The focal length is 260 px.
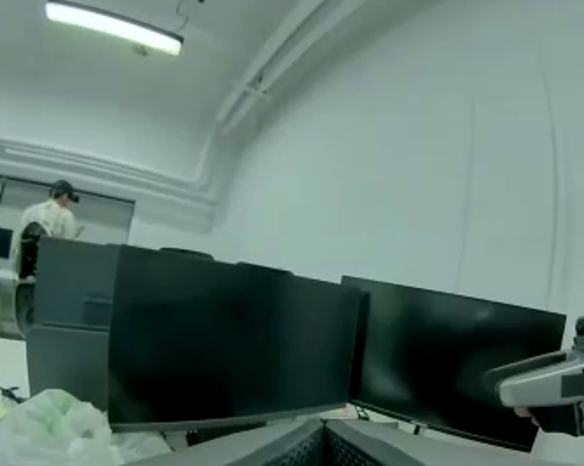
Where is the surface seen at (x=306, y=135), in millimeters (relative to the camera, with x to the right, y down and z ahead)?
(103, -742, 1996)

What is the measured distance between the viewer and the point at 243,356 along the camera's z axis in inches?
18.55

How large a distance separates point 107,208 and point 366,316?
3481 millimetres

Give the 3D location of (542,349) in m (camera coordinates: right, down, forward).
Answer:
(0.598, 0.251, 0.422)

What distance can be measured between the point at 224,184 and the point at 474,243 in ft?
10.464

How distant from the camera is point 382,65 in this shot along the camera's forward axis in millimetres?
1441

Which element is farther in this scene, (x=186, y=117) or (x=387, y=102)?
(x=186, y=117)

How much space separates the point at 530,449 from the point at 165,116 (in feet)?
12.974

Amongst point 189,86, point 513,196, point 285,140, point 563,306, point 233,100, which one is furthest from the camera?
point 189,86

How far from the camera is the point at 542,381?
135mm

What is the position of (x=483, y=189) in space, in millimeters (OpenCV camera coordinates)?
(625, -172, 759)

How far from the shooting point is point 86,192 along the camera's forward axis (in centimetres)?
291.6

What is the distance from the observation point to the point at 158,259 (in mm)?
429

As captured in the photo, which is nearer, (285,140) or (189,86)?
(285,140)

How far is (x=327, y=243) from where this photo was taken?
1.410m

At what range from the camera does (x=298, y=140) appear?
209.5 cm

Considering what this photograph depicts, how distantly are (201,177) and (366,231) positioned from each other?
2469mm

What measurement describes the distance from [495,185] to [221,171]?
10.573 ft

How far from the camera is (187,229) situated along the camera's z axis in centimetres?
344.6

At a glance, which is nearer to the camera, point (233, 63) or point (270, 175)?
point (270, 175)

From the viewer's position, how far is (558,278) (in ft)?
1.618

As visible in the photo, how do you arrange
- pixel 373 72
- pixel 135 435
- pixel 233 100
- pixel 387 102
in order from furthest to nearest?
pixel 233 100
pixel 373 72
pixel 387 102
pixel 135 435

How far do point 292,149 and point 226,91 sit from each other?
1681 millimetres
